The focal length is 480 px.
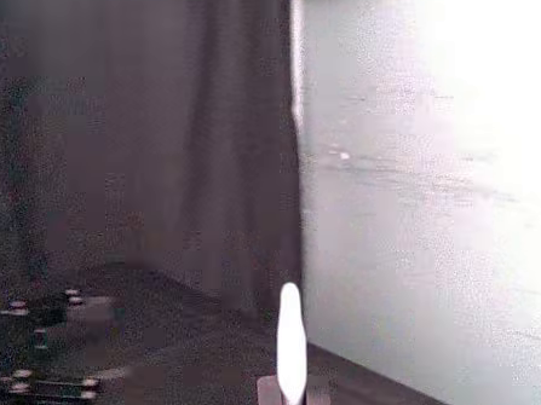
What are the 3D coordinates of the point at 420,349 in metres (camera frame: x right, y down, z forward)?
(0.253, 0.249, 0.801)

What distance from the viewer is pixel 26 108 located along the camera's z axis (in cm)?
71.0

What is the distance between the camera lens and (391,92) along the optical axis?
0.758 m

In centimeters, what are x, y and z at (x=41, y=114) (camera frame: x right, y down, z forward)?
(-35.2, -13.6, 72.4)

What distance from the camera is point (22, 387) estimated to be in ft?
0.993

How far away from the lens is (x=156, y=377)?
493 mm

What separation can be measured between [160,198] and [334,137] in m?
0.330

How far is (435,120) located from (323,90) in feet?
0.707

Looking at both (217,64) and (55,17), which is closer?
(55,17)

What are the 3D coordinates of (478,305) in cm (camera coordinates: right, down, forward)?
(31.3, 15.5, 71.8)

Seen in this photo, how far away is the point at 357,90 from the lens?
802mm

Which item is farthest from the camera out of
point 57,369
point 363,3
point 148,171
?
point 148,171

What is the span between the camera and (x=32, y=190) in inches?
29.27

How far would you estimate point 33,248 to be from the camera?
2.510 feet

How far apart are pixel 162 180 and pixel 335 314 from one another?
41.5 cm

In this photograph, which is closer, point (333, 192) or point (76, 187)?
point (76, 187)

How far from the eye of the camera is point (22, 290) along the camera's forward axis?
73.8 centimetres

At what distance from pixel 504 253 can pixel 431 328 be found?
182 millimetres

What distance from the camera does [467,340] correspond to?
0.739 meters

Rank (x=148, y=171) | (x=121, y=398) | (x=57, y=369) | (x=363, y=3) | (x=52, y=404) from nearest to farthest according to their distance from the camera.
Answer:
(x=52, y=404)
(x=121, y=398)
(x=57, y=369)
(x=363, y=3)
(x=148, y=171)

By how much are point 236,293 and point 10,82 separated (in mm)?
532

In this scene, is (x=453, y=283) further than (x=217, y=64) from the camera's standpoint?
No

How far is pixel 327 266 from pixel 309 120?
0.914 feet
